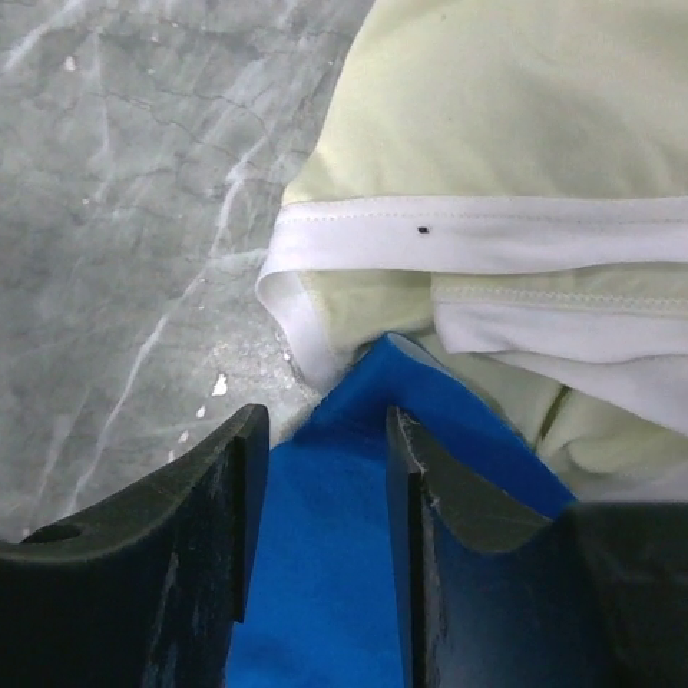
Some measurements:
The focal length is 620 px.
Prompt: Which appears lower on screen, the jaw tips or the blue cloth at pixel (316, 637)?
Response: The blue cloth at pixel (316, 637) is lower in the photo.

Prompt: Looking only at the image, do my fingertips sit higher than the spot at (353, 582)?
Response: Yes.

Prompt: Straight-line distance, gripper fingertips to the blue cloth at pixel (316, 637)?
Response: The fingertips are 3 inches from the blue cloth.

